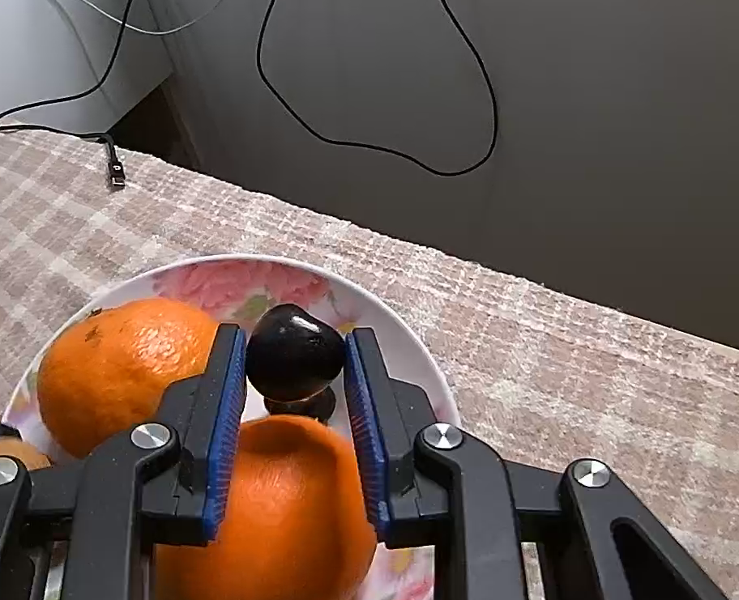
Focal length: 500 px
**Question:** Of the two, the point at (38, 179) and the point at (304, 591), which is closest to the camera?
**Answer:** the point at (304, 591)

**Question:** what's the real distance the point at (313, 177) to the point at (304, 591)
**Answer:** 59.8 cm

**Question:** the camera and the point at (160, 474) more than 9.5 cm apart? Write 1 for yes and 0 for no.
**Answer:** 0

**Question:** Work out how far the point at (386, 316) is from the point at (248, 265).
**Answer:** 6.2 cm

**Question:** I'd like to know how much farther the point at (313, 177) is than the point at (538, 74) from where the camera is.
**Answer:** 25.3 cm

